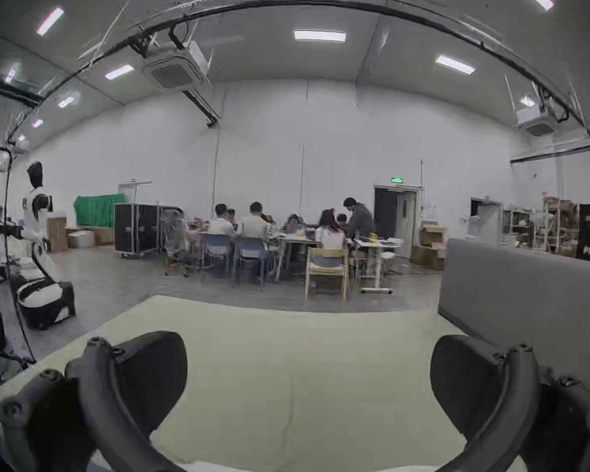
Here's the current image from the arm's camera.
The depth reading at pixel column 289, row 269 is 15 feet.
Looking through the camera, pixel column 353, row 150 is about 19 feet away.
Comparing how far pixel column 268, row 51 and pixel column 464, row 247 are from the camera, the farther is pixel column 268, row 51.
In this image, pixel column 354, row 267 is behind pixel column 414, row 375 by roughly 11 feet.
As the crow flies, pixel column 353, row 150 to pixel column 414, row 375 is 20 feet.
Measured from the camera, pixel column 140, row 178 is 20 feet away.
